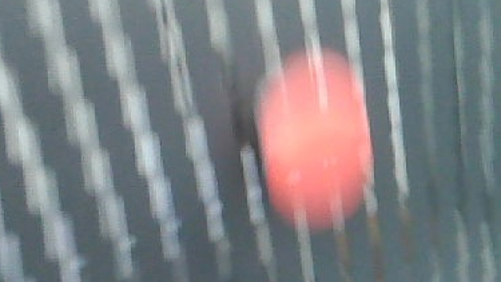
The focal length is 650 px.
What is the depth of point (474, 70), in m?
0.263
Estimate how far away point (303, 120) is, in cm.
19.9
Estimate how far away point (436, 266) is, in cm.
28.3
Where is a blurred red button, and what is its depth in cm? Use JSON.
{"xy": [314, 139], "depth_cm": 20.3}
